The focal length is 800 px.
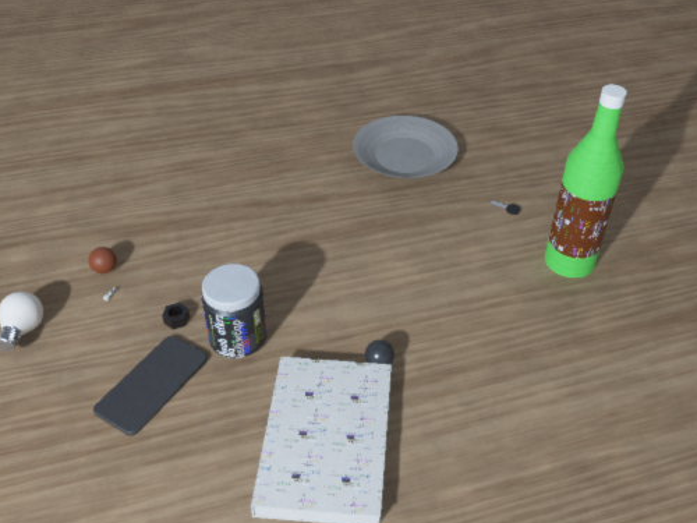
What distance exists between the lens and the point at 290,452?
0.952 m

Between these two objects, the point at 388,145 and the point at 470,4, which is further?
the point at 470,4

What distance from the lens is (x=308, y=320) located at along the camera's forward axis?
1133mm

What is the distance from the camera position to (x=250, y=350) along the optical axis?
1.076 metres

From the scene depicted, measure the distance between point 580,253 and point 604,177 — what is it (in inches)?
5.43

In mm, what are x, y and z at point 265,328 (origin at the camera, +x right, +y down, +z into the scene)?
(-112, 90, 1088)

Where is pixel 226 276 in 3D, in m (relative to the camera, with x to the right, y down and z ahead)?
(-0.157, 0.020, 1.042)

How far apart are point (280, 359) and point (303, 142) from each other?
510 mm

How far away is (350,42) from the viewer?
5.536 feet

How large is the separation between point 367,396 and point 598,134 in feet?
1.489

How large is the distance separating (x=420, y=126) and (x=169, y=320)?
1.957ft

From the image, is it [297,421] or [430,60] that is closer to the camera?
[297,421]

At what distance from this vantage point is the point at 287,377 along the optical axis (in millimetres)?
1030

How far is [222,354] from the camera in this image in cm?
107.9

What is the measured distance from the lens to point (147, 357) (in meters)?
1.075

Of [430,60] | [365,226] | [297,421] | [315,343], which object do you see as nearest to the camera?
[297,421]

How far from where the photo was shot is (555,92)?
5.093ft
